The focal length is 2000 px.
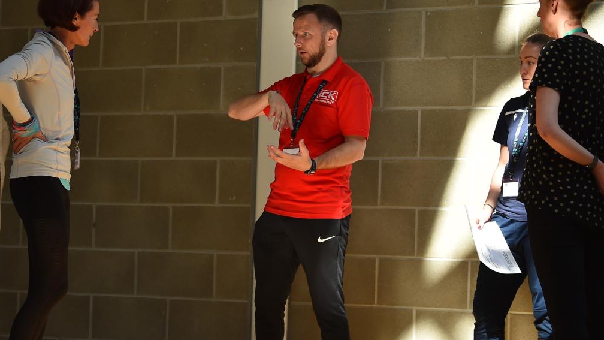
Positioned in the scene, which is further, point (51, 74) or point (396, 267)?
point (396, 267)

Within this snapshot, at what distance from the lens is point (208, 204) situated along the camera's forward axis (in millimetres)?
9482

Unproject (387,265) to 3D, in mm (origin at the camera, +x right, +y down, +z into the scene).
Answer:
(383, 430, 8968)

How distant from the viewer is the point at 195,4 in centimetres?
965

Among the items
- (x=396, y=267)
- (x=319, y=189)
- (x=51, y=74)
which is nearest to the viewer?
(x=51, y=74)

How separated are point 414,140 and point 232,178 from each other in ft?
3.20

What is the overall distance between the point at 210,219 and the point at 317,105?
6.61ft

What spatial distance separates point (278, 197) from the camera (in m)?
7.65

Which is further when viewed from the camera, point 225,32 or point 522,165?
point 225,32

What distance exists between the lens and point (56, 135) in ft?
20.7

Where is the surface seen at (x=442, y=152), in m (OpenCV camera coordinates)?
(0.62, -0.08, 8.85)

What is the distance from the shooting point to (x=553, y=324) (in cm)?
539

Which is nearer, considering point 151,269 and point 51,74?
point 51,74

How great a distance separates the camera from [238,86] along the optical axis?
944cm

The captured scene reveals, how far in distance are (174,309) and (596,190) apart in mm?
4416

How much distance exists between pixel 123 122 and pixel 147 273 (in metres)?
0.77

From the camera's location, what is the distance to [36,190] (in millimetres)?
6195

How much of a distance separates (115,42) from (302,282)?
166 cm

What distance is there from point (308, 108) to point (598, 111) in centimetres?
218

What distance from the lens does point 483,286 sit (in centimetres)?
789

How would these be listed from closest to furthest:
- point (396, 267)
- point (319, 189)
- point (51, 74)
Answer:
point (51, 74) → point (319, 189) → point (396, 267)

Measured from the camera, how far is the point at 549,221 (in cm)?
540

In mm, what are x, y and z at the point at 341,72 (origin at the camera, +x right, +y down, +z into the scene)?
(151, -377, 7722)
